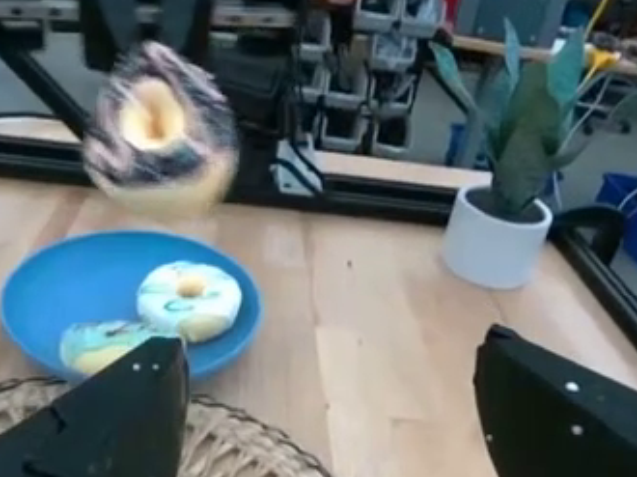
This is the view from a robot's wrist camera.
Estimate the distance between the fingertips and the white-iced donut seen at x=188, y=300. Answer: About 37.4 cm.
